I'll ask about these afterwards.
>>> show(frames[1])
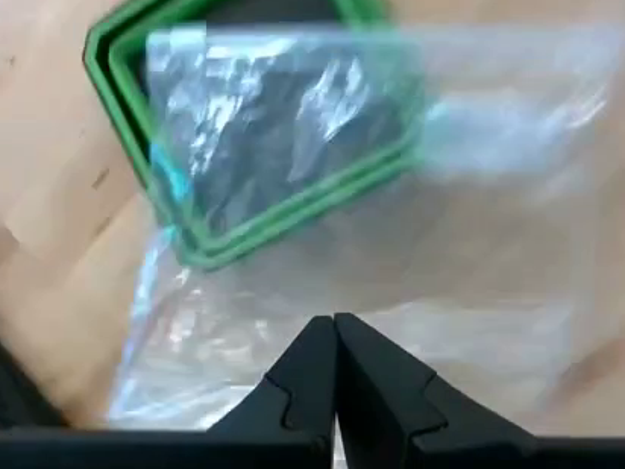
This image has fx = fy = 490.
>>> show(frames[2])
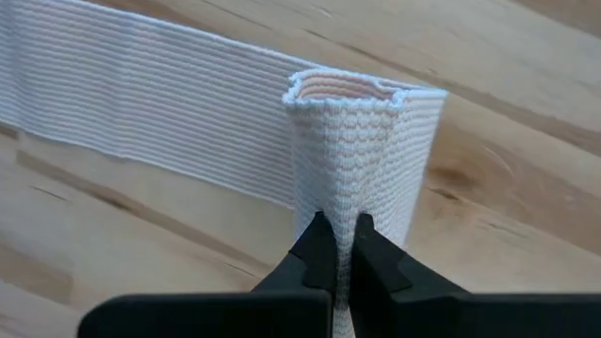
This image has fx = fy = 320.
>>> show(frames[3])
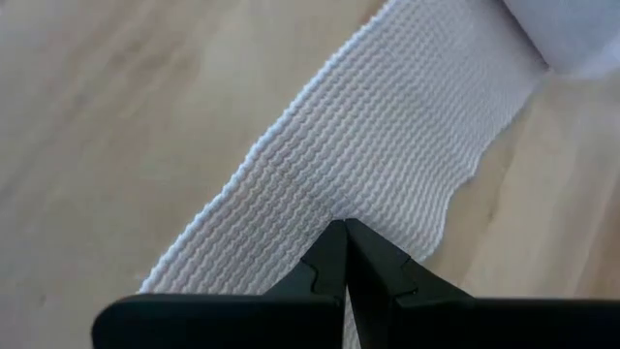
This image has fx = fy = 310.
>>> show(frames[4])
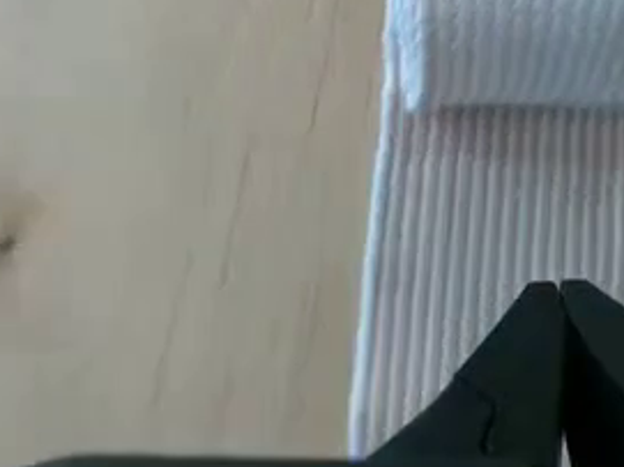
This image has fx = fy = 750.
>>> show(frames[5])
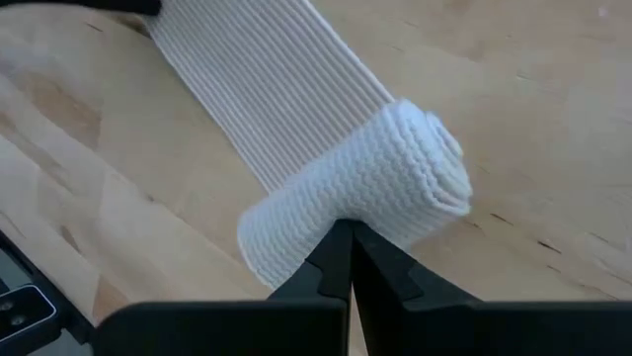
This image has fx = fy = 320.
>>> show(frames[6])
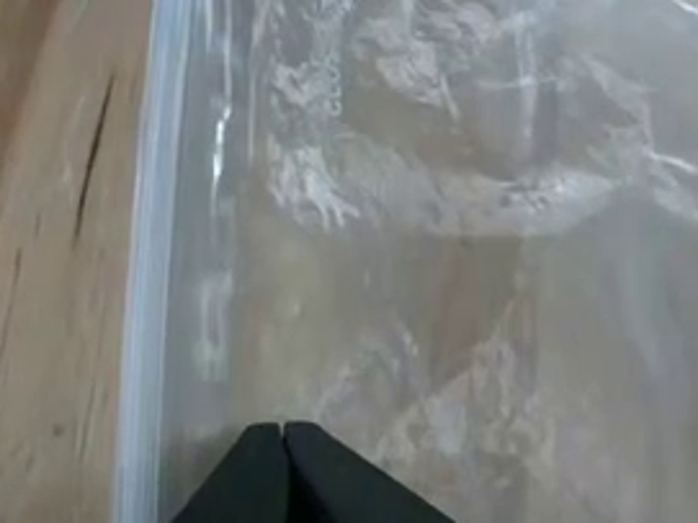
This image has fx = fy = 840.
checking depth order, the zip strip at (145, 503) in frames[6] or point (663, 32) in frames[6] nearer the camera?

The zip strip at (145, 503) in frames[6], by the look of it.

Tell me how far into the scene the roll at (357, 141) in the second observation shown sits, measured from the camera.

Maybe 9.2 centimetres.

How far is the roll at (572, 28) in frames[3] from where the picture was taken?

I'd say 12.9 centimetres.

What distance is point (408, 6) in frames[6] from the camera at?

About 13.3 centimetres.

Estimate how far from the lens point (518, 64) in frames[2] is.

Roughly 14.0 centimetres from the viewpoint.

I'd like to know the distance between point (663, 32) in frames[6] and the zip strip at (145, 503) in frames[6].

I'd say 12.9 centimetres.

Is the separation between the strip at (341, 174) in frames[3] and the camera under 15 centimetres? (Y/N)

Y

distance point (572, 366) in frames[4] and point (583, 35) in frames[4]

Roughly 7.1 centimetres in a straight line.

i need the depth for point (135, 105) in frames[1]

Maybe 19.7 centimetres.

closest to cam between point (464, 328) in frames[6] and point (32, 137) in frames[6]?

Point (32, 137) in frames[6] is closest.

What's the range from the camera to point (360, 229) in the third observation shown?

About 9.4 centimetres from the camera.

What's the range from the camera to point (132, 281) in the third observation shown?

The depth is 8.8 centimetres.

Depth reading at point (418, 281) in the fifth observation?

Its depth is about 6.5 centimetres.

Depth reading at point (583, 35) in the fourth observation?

It's 12.8 centimetres away.

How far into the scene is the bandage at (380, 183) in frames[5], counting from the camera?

That's 10.4 centimetres.

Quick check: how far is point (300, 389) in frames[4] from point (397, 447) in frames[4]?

Around 9.2 centimetres.

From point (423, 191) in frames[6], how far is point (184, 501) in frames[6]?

Approximately 5.7 centimetres.

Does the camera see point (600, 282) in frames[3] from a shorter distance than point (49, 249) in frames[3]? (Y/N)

N

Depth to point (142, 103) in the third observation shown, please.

Looks like 8.6 centimetres.

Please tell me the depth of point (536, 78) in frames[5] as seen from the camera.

About 10.6 centimetres from the camera.

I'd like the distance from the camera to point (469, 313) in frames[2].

Its depth is about 3.5 centimetres.

